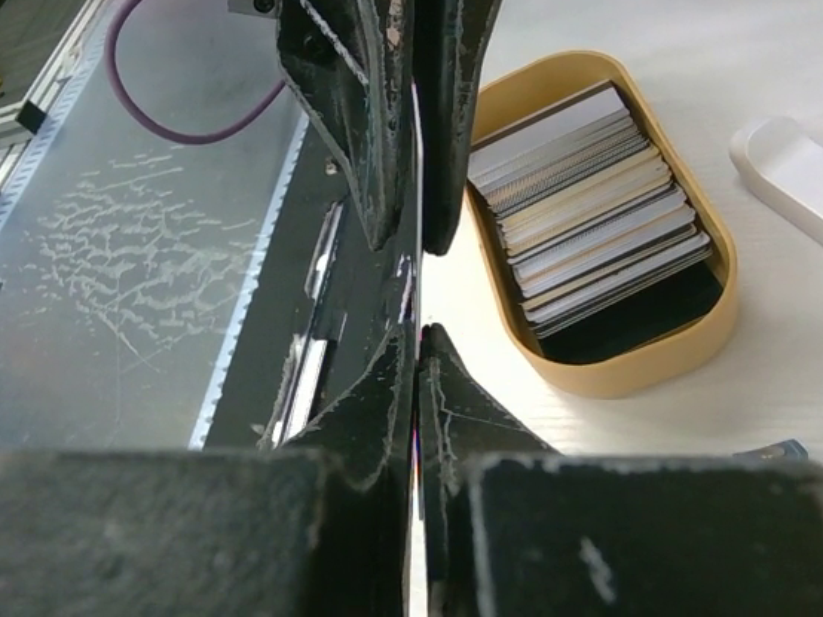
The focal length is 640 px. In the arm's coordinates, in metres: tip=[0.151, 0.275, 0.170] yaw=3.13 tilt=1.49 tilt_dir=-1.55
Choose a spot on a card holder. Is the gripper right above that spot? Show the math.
Card holder: pixel (643, 341)
Where the gripper would land: (570, 500)
Error right in the image ≈ 0.043 m
Error up in the image ≈ 0.058 m
Image right, in the arm's axes = (cos(yaw), sin(yaw)) = (cos(3.13), sin(3.13)) = (-1.000, 0.012)
Image up, in the arm's axes = (-sin(yaw), cos(yaw)) = (-0.012, -1.000)
Move = error right × image right + error up × image up = 0.043 × (-1.000, 0.012) + 0.058 × (-0.012, -1.000) = (-0.044, -0.057) m
Target = tip + move = (0.151, 0.275) + (-0.044, -0.057) = (0.107, 0.218) m
Length of the move = √((-0.044)² + (-0.057)²) = 0.072 m
Lined up (within 0.02 m)? 0.072 ≥ 0.02, so no
